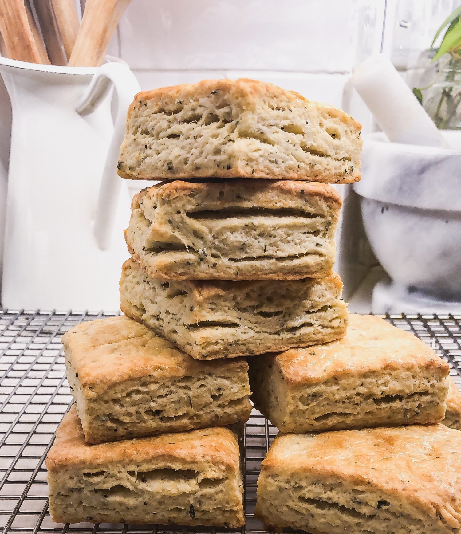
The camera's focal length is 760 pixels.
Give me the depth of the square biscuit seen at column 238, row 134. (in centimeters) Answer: 27.3
